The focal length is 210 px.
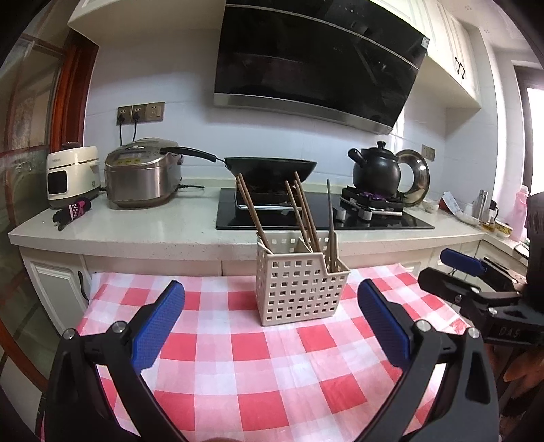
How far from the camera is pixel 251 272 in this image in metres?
0.47

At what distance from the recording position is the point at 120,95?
677 mm

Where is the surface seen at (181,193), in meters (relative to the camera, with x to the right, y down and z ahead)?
(-0.361, -0.123, 0.784)

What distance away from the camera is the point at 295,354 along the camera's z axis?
0.28 m

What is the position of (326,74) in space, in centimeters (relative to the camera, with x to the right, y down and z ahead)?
(22.8, -61.8, 68.5)

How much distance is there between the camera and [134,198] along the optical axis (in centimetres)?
53.8

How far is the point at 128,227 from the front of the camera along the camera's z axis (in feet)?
1.42

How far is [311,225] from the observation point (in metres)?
0.37

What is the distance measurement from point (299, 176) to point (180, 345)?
21.64 inches

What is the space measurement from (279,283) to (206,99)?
0.88 meters

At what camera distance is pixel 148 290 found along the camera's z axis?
1.229 ft

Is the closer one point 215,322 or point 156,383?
point 156,383

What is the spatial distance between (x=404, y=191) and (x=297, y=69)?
824 mm

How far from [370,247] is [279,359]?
363 millimetres

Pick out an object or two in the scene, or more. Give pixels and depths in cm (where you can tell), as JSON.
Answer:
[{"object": "red-and-white checked cloth", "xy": [259, 368], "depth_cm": 25.1}, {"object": "black glove", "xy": [73, 211]}, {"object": "black kettle", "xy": [375, 169], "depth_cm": 71.4}, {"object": "white perforated basket", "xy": [299, 291], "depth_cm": 31.8}, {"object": "white counter", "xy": [135, 231], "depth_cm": 42.3}, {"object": "wok", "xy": [272, 168], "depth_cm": 58.7}]

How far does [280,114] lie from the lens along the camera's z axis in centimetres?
89.7

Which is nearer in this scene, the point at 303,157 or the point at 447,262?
the point at 447,262

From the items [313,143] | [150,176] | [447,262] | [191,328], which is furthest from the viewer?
[313,143]
